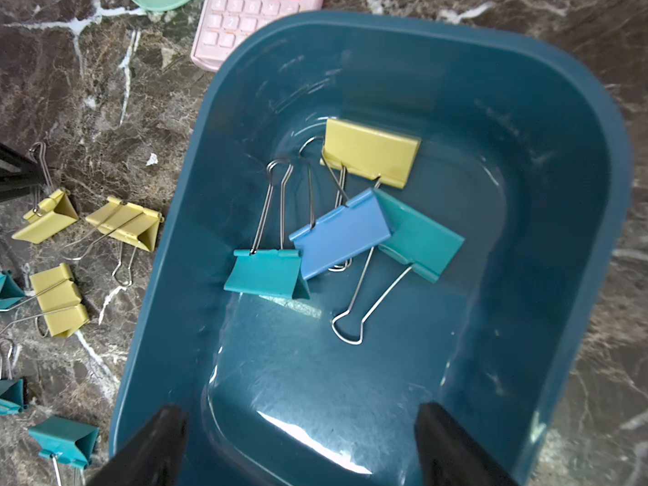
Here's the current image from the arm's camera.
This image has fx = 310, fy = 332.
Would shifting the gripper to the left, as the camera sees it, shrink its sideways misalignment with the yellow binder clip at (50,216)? Yes
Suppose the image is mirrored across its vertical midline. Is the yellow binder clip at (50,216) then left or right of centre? Right
